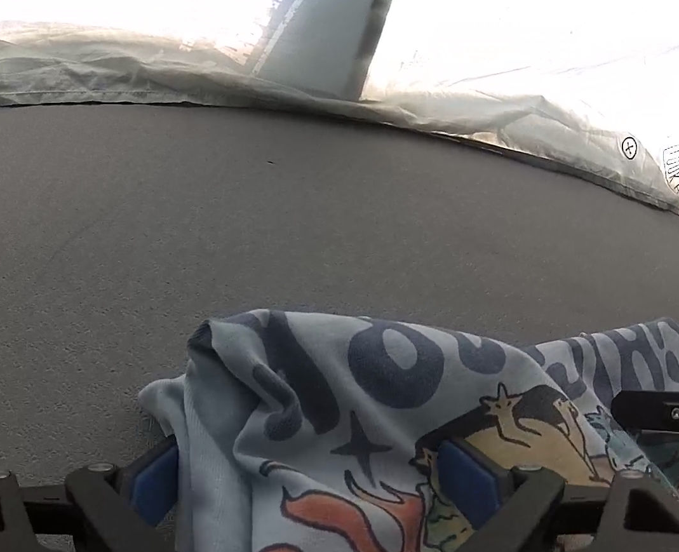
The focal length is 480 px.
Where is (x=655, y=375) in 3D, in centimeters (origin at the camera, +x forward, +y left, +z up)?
(21.5, -17.6, -4.9)

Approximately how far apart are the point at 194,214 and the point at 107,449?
137mm

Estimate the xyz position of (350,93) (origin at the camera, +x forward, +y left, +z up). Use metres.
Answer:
(0.373, -0.011, 0.153)

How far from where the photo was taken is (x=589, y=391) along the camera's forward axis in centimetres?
19.6

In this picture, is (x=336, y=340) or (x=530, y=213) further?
(x=530, y=213)

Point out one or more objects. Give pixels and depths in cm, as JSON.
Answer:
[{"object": "dark grey felt-like table", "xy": [63, 250], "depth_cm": 20.0}, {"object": "light-blue printed cotton T-shirt", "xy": [380, 397], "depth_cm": 14.0}]

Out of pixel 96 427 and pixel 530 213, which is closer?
pixel 96 427

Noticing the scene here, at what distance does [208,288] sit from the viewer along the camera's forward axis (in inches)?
8.18

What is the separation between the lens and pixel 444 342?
0.150 meters

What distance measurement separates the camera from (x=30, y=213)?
21.3cm

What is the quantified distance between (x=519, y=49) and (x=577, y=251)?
0.610ft

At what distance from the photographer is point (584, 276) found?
1.029 feet

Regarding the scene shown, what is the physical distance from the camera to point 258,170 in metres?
0.289

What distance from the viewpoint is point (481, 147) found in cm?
42.0

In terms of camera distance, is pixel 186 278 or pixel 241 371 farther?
pixel 186 278

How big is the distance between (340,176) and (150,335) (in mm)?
173

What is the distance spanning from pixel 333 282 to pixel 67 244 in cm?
13.3

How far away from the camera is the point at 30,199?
22.0cm
